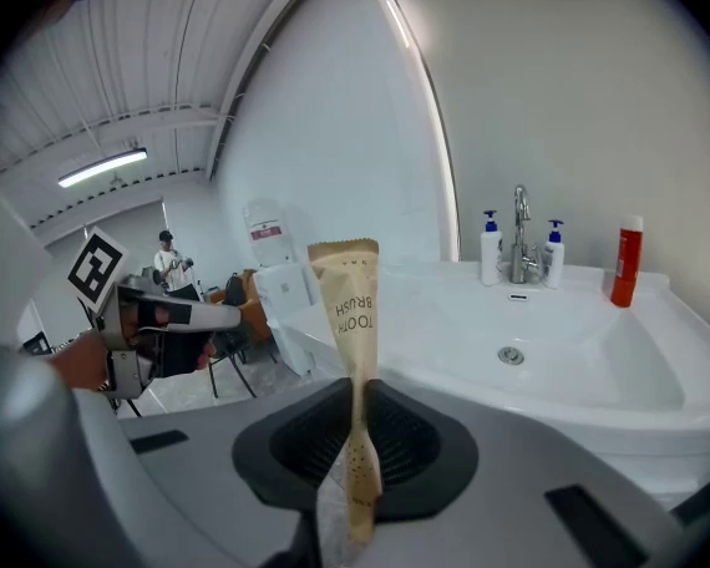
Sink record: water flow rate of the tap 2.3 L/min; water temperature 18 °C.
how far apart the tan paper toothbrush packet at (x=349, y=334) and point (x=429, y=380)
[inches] 6.9 inches
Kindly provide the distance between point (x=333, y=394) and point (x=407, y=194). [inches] 28.3 inches
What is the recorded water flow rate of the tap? The tap's recorded water flow rate is 2.3 L/min.
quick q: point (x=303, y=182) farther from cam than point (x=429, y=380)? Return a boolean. True
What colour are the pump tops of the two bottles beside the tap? The pump tops are blue.
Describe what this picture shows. A wide-angle view from a gripper shows it holding a paper packet labelled as a toothbrush in front of a white sink with a chrome tap, two pump bottles and a red container with a white cap, while another hand-held device and a person in a cap appear on the left.
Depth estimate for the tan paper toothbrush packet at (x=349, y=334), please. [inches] 4.4 inches
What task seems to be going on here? A gripper is holding a packaged toothbrush near a sink, seemingly to pick it up or move it.
